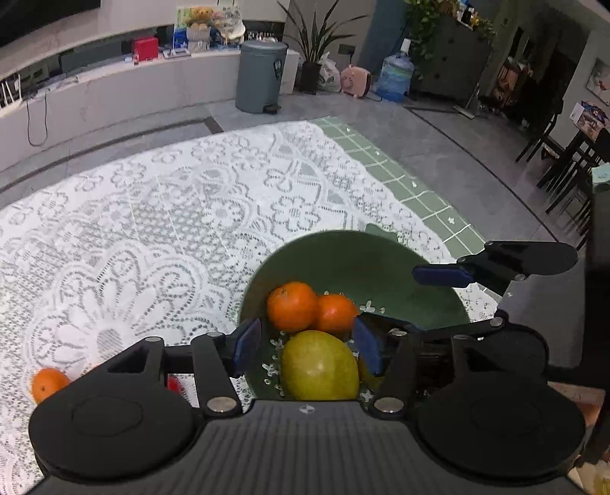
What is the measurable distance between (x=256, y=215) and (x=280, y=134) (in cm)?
23.1

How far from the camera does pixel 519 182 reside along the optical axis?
176.7 centimetres

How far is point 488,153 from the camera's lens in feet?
6.394

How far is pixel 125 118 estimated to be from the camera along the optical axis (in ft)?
3.907

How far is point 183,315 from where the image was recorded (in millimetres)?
257

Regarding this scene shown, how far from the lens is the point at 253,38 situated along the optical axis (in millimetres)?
1395

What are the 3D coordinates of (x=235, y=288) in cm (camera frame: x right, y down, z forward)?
(-7.4, 3.6, 28.7)

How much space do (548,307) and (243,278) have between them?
0.270 meters

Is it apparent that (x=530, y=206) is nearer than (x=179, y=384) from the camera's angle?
No

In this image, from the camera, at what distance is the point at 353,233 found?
258 millimetres

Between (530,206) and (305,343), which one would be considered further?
(530,206)

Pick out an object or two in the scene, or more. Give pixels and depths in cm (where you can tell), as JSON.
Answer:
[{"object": "green checked mat", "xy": [419, 190], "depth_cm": 48.0}, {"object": "white lace cloth", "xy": [153, 229]}, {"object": "green bowl", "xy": [381, 263], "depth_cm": 27.2}, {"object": "big yellow-green fruit", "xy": [319, 368], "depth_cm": 19.3}, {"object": "lone orange", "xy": [48, 385]}]

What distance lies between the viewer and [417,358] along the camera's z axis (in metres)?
0.089

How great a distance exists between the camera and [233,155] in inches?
17.28

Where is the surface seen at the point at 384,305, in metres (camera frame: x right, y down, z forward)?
(0.084, 0.055, 0.293)

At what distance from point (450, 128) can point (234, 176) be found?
7.673 ft

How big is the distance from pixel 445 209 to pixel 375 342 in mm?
431

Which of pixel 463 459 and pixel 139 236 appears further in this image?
pixel 139 236
